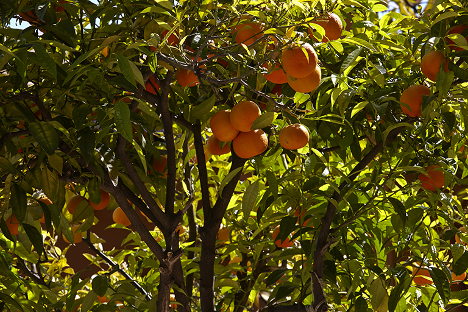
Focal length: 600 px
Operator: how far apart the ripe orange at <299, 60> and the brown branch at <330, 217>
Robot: 0.45 m
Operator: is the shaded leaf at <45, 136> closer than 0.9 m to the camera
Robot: nope
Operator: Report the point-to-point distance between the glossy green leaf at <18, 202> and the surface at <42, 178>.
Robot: 0.08 m
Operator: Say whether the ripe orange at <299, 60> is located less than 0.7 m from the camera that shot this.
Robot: nope
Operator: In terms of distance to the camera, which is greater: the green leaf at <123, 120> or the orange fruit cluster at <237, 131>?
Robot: the orange fruit cluster
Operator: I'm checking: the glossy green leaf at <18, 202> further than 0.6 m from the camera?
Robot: yep
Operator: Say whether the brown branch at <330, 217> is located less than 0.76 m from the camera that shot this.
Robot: nope
